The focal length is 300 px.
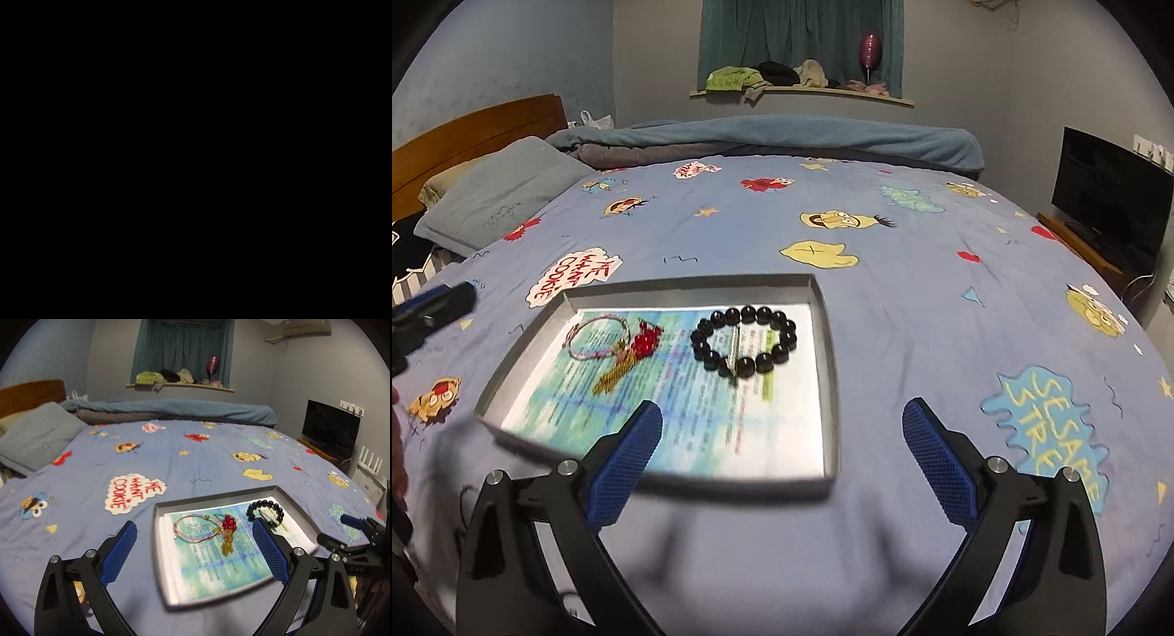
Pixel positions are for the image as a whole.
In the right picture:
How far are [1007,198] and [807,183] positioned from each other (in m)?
1.784

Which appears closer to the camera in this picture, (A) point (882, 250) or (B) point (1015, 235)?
(A) point (882, 250)

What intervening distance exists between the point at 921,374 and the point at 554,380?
1.076 feet

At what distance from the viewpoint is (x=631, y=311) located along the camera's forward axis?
0.297 metres

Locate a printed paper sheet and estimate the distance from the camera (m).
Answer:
(734,431), 0.192 m

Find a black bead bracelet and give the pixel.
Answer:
(745, 339)

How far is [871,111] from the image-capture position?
1711 millimetres

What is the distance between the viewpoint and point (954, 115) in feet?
5.195

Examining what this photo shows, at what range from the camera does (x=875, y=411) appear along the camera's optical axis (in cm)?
19.7

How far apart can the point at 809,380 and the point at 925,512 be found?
5.02 inches

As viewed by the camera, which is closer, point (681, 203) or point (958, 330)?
point (958, 330)

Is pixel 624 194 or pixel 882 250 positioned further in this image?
pixel 624 194

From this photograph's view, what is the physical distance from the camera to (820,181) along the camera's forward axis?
0.687m

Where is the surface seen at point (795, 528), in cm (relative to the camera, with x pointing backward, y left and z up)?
(-13.7, -0.9, -11.5)

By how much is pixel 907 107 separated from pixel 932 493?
2383 millimetres

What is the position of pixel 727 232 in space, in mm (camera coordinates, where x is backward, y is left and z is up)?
(-449, 79, 137)

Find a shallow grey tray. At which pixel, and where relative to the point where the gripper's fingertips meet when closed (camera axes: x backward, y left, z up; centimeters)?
[825, 343], offset (-8.9, -3.3, 2.0)

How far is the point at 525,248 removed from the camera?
1.479ft

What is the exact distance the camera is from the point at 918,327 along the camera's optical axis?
0.262m

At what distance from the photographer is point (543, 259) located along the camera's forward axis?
419 mm

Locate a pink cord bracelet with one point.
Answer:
(588, 337)

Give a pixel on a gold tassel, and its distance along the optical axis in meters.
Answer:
(614, 375), 0.231 meters
